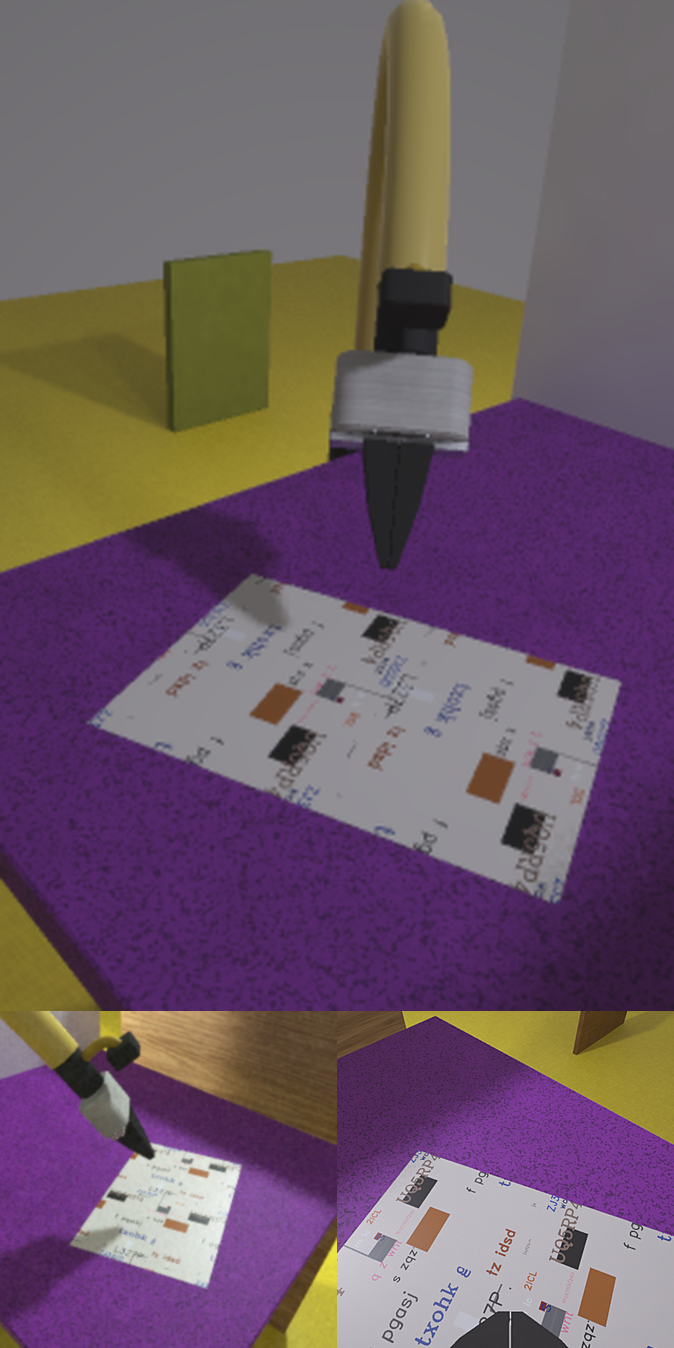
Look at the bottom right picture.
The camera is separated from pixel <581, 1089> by 186 cm.
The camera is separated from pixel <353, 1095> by 38 cm.
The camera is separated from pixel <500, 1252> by 26 cm.
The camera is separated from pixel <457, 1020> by 234 cm.
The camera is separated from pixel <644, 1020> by 235 cm.
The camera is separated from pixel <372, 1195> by 29 cm.
